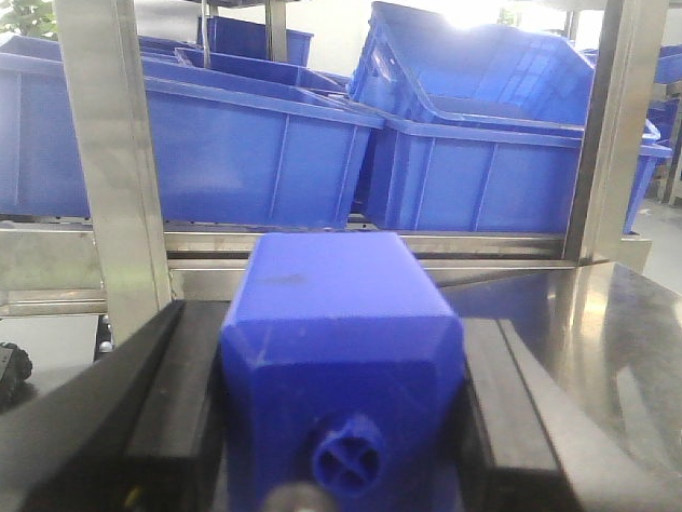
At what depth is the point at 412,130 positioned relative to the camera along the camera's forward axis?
0.696m

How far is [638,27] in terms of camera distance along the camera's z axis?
66.2cm

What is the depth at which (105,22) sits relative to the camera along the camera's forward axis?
460mm

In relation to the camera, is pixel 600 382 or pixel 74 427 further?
pixel 600 382

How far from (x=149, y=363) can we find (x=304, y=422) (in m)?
0.028

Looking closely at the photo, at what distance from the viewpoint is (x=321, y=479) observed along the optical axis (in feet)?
0.301

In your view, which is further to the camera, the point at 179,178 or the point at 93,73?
the point at 179,178

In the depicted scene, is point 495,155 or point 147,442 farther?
point 495,155

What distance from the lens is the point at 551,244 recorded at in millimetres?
828

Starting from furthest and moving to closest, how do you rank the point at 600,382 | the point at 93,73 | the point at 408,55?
the point at 408,55 → the point at 600,382 → the point at 93,73

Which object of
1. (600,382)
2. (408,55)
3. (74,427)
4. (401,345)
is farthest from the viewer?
(408,55)

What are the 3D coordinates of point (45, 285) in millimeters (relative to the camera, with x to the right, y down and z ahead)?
(-324, 32, 584)

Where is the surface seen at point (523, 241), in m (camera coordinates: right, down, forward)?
(0.273, -0.022, 0.806)

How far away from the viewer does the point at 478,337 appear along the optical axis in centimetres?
10.6

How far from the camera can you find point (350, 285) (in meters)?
0.110

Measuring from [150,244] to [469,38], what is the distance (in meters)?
0.731

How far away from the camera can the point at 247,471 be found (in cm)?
9.5

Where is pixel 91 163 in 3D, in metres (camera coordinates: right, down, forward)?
(-0.243, -0.090, 0.513)

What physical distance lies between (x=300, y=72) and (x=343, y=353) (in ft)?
3.681

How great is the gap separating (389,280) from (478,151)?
672 mm

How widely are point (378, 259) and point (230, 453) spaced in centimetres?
5.3

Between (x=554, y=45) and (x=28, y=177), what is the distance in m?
0.910

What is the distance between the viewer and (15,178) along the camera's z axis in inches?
22.52
